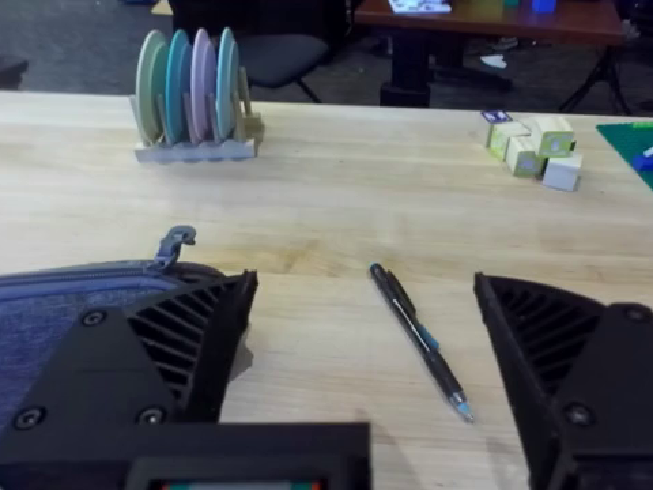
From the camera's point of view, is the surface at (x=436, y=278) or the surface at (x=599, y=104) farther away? The surface at (x=599, y=104) sits farther back.
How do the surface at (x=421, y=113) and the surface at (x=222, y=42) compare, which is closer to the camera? The surface at (x=222, y=42) is closer.
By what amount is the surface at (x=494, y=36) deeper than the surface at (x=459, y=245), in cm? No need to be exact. The gap is 90cm.
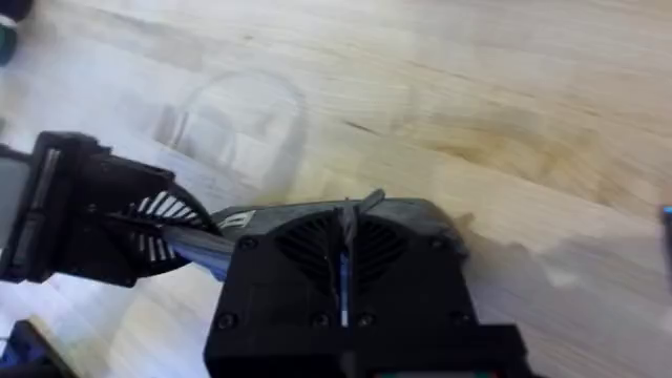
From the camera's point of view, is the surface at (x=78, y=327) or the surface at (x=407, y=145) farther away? The surface at (x=78, y=327) sits farther back.
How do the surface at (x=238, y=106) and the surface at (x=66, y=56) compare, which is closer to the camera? The surface at (x=238, y=106) is closer.
